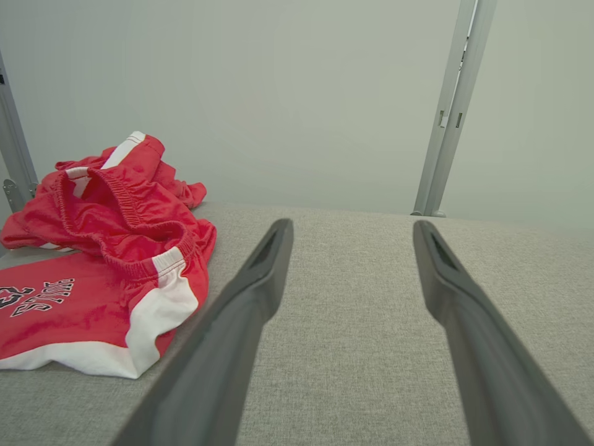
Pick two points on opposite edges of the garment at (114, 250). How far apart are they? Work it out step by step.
Real size ≈ 24.7 cm
Edges: (15, 369), (176, 179)
Apparent size = sqrt((176 - 15)^2 + (369 - 179)^2) = 249 px
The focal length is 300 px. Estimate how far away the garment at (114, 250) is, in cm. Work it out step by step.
Distance = focal length * real size / apparent size = 300 * 24.7 / 249 = 29.8 cm
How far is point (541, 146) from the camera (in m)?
0.750
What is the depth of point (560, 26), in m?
0.634
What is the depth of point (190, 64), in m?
0.631
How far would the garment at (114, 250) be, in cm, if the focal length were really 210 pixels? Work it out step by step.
Distance = focal length * real size / apparent size = 210 * 24.7 / 249 = 20.8 cm
